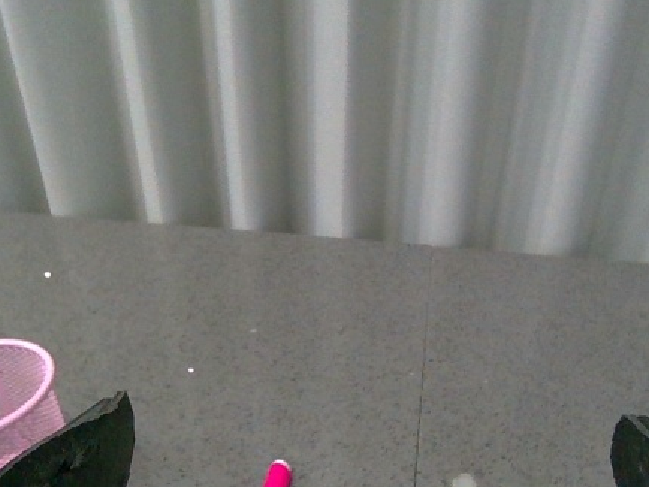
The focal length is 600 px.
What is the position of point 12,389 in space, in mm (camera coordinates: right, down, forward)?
(-199, 93, 372)

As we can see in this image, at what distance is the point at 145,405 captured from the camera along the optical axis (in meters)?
0.453

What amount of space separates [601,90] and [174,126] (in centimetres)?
47.4

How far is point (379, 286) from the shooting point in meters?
0.619

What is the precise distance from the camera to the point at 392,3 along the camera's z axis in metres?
0.628

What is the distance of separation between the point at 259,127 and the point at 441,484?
1.500 feet

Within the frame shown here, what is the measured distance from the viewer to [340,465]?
397mm

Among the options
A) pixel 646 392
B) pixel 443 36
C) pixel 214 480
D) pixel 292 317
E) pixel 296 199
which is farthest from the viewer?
pixel 296 199

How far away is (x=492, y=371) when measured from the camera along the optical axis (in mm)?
490

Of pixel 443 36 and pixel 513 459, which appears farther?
pixel 443 36

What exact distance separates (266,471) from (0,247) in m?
0.480

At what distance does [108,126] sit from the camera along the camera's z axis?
2.491 feet

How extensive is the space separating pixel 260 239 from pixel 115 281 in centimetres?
17.6

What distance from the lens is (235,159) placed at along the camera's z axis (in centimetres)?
70.9

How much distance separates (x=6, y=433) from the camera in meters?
0.311

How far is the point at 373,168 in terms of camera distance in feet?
2.294

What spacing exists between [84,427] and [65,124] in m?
0.729

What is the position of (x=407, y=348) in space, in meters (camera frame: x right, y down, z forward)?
(0.073, 0.093, 0.519)

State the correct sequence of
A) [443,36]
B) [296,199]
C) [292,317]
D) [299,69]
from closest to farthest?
[292,317]
[443,36]
[299,69]
[296,199]

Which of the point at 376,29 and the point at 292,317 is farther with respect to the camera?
the point at 376,29

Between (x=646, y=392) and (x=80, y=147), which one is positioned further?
(x=80, y=147)

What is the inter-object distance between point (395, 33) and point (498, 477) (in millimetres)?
456

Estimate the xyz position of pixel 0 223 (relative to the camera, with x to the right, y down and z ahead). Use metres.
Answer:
(-0.410, -0.025, 0.756)
